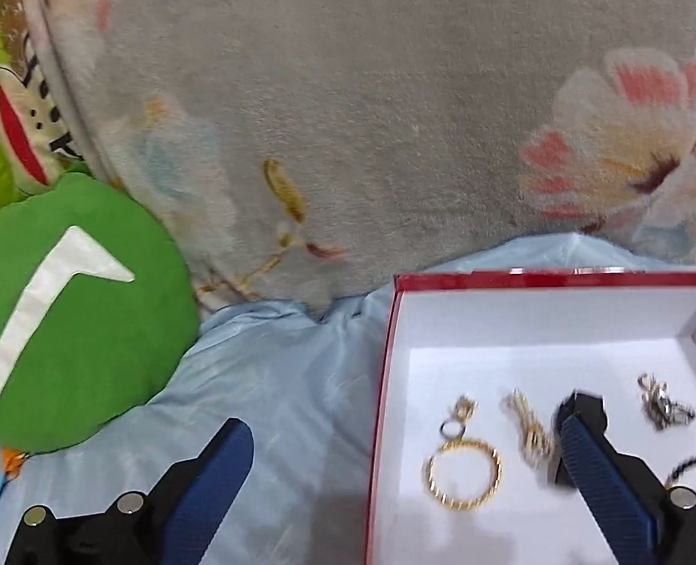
The spot at pixel (458, 130) has a depth from the camera of 30.1 cm.
The z-distance from the camera to the spot at pixel (228, 358) is 40.0 cm.
The spot at pixel (563, 362) appears at a camera distance of 32.6 cm.
The camera's distance to the spot at pixel (668, 429) comes out to 23.7 cm.
